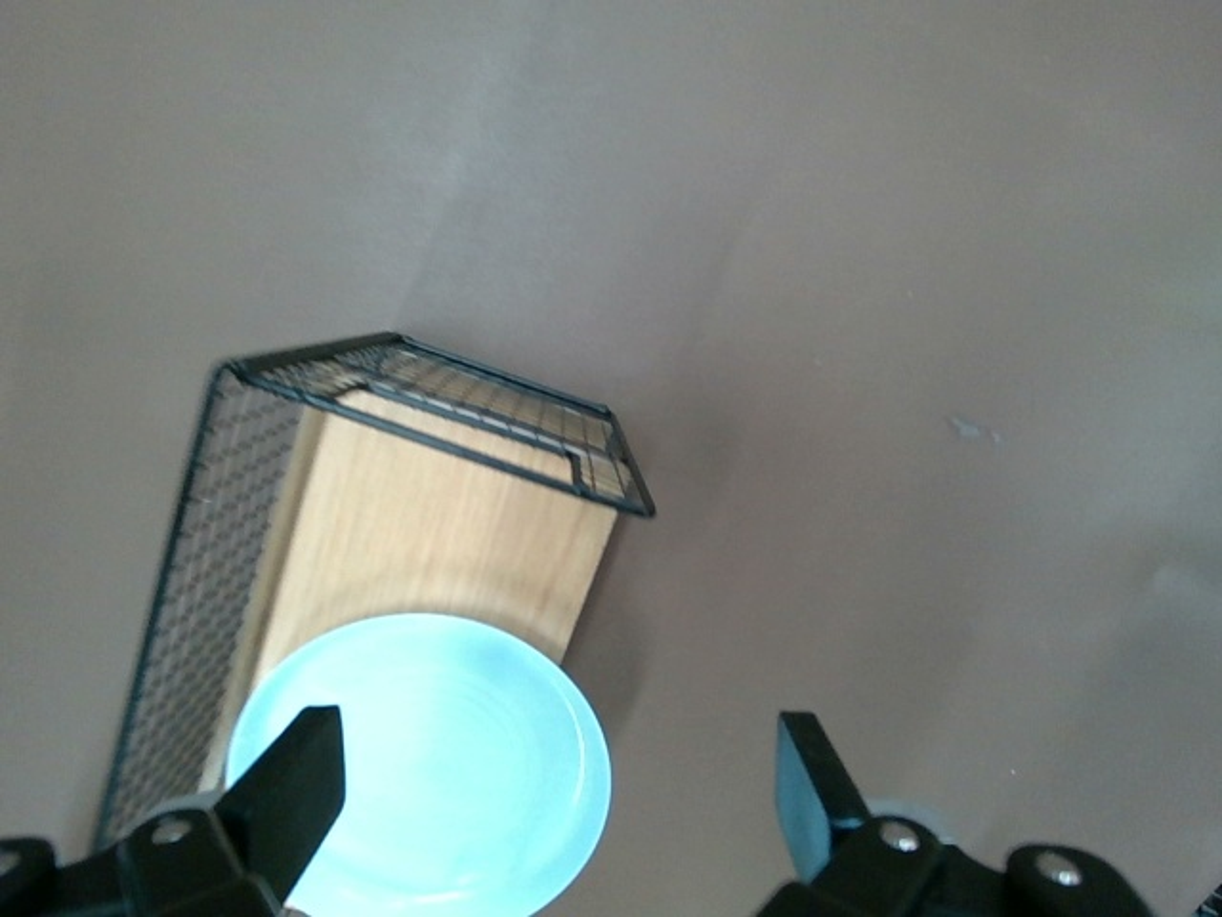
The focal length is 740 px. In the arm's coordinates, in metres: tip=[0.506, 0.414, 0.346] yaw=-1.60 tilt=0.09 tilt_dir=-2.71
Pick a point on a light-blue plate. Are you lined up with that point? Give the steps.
Light-blue plate: pixel (478, 763)
Where the gripper would land: (572, 505)
Offset right in the image ≈ -0.051 m
Offset up in the image ≈ -0.133 m
Image right, in the arm's axes = (cos(yaw), sin(yaw)) = (cos(-1.60), sin(-1.60)) = (-0.029, -1.000)
Image up, in the arm's axes = (-sin(yaw), cos(yaw)) = (1.000, -0.029)
Move = offset right × image right + offset up × image up = -0.051 × (-0.029, -1.000) + (-0.133) × (1.000, -0.029) = (-0.132, 0.055) m
Target = tip + move = (0.506, 0.414) + (-0.132, 0.055) = (0.374, 0.469) m
Length of the move = √((-0.132)² + 0.055²) = 0.143 m
Lined up (within 0.02 m)? 0.143 ≥ 0.02, so no
